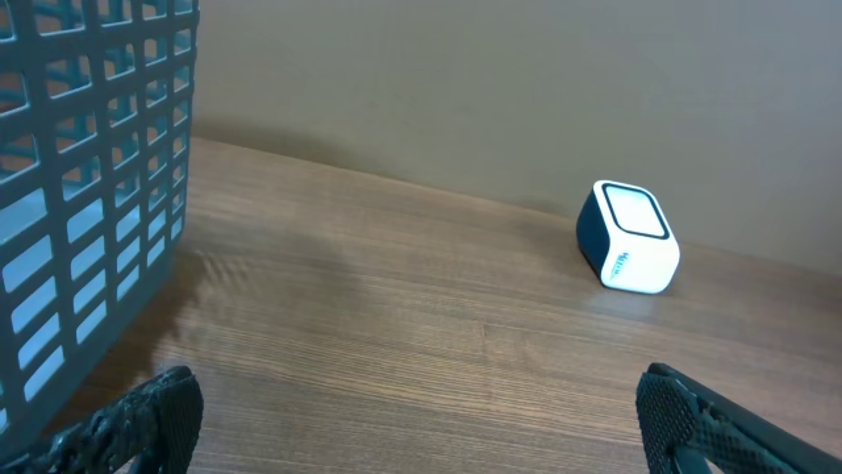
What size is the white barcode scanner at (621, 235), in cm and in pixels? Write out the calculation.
Real span: about 11.4 cm
Edges: (577, 227), (677, 247)
Span in pixels = sqrt((677 - 577)^2 + (247 - 227)^2) = 102 px
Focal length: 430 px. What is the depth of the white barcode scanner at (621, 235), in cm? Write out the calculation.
Depth = focal length * real span / span in pixels = 430 * 11.4 / 102 = 48.1 cm
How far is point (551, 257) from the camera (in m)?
0.52
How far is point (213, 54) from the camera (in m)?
0.54
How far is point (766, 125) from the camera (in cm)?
56.1
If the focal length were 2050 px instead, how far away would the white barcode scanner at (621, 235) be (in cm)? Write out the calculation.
Depth = focal length * real span / span in pixels = 2050 * 11.4 / 102 = 229.1 cm
